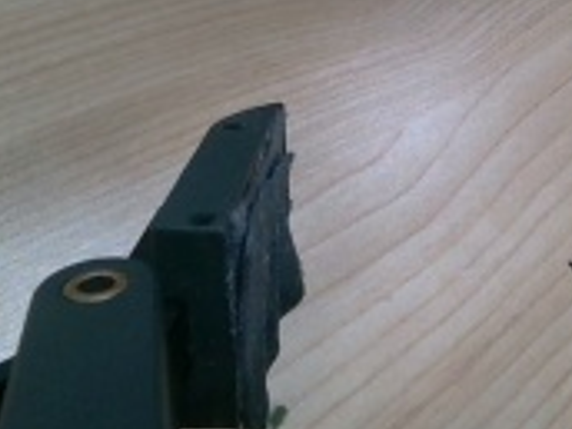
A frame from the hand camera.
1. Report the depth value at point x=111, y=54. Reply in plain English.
That's 6.3 inches.
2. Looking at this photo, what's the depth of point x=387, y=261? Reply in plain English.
Estimated at 6.2 inches.
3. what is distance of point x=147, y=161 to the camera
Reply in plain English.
Point x=147, y=161 sits about 6.0 inches away.
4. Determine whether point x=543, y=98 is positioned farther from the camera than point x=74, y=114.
Yes.
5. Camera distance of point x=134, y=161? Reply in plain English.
About 6.0 inches.
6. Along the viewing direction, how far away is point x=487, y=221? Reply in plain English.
Looks like 6.6 inches.
